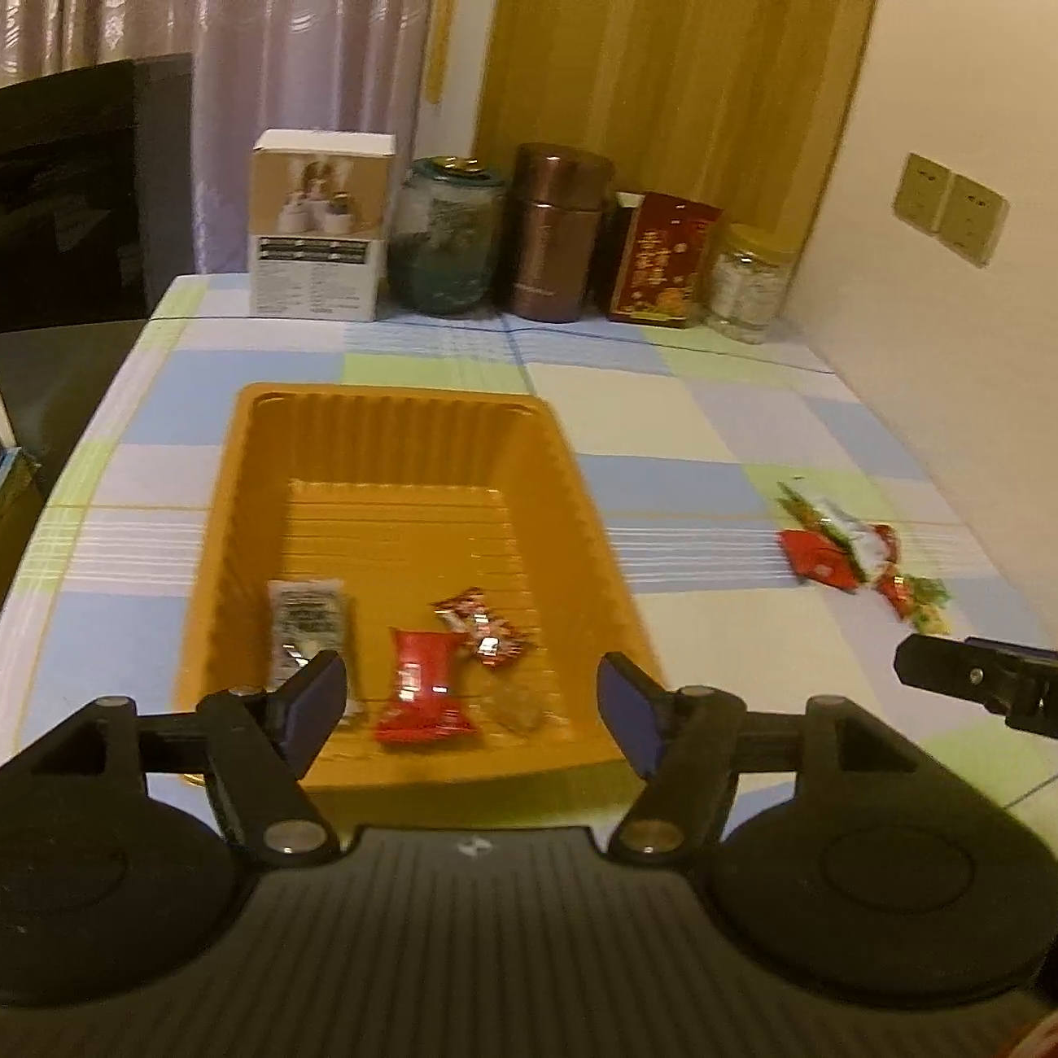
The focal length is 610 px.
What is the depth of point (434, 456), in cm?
42.5
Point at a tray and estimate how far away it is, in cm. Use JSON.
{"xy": [575, 521], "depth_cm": 34.6}
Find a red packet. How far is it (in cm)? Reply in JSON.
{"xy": [421, 688], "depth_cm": 28.3}
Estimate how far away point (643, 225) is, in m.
0.609
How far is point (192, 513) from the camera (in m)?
0.379
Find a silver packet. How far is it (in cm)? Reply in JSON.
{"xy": [307, 622], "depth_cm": 30.4}
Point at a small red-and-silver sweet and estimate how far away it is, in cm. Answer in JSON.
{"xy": [485, 629], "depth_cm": 33.3}
